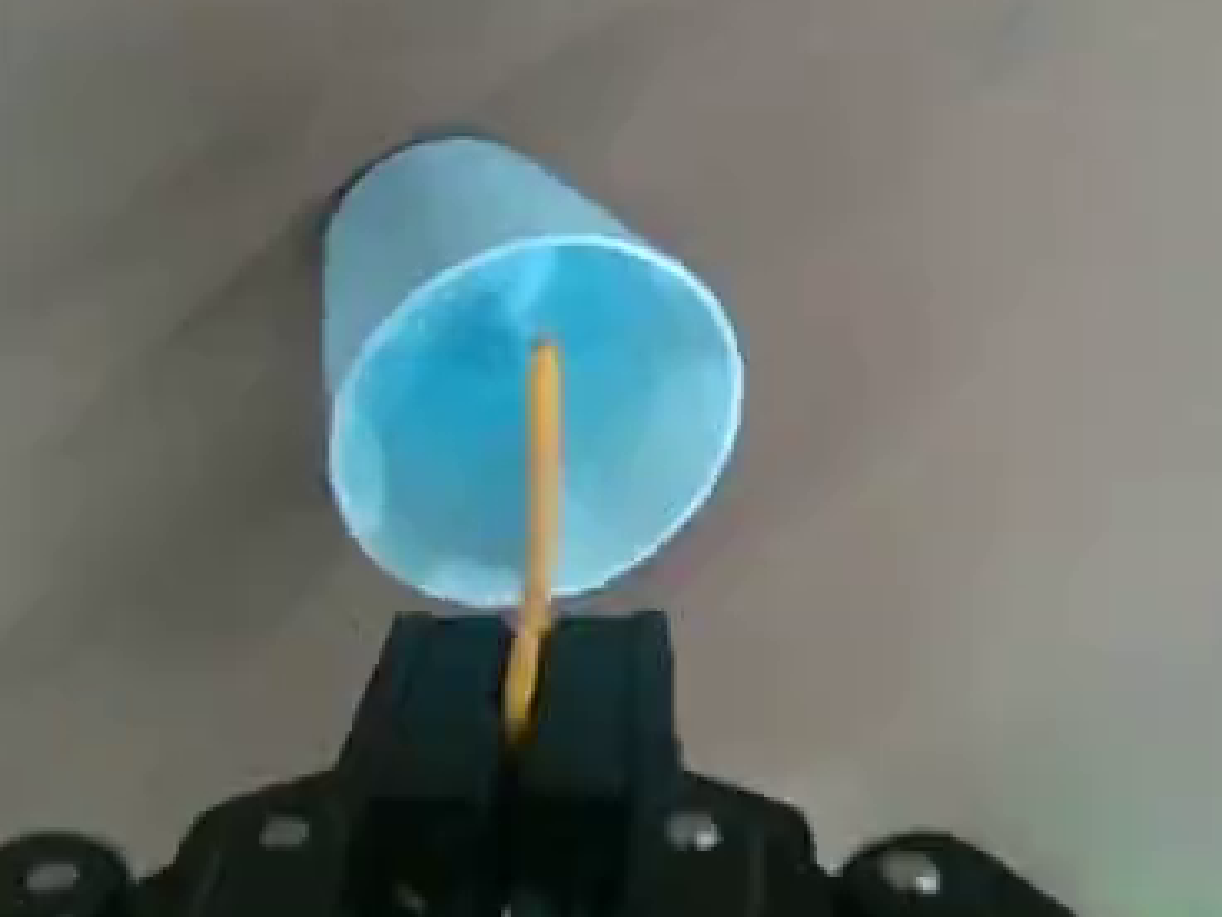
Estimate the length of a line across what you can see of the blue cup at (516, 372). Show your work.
Real size ≈ 7.4 cm
Edge pixels: (327, 372), (742, 372)
Size in the image = 742 − 327 = 415 px
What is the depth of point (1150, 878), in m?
0.489
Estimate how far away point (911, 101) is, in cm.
32.4
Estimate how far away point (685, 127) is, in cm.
30.6
